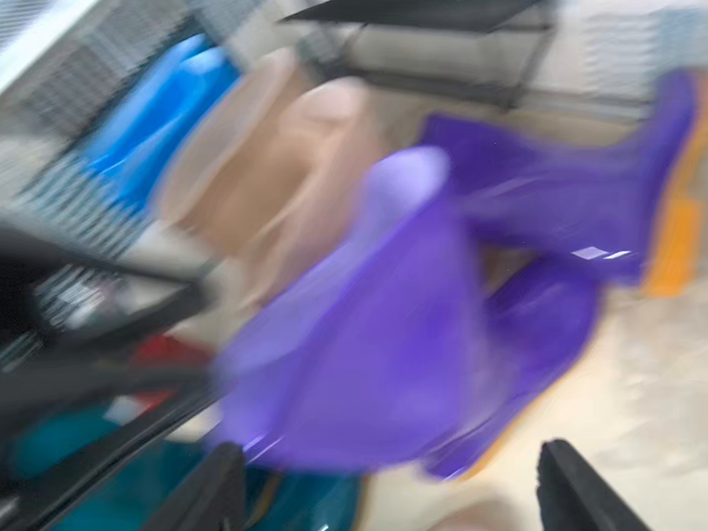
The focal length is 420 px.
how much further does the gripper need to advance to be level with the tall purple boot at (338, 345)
3.9 inches
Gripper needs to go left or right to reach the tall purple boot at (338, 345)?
left
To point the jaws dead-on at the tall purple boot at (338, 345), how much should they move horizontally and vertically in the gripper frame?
left: 1.1 inches / down: 2.0 inches
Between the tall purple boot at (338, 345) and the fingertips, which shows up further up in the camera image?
the tall purple boot at (338, 345)
